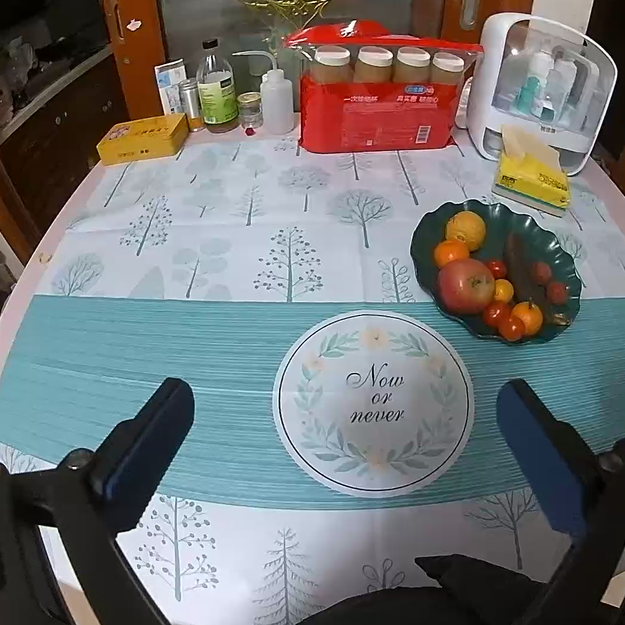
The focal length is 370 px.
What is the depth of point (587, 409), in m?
0.337
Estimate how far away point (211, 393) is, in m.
0.350
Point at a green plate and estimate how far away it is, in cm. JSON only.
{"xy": [542, 245], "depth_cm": 47.9}
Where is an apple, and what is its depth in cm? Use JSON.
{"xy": [466, 282], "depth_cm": 37.5}
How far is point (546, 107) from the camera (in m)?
0.544
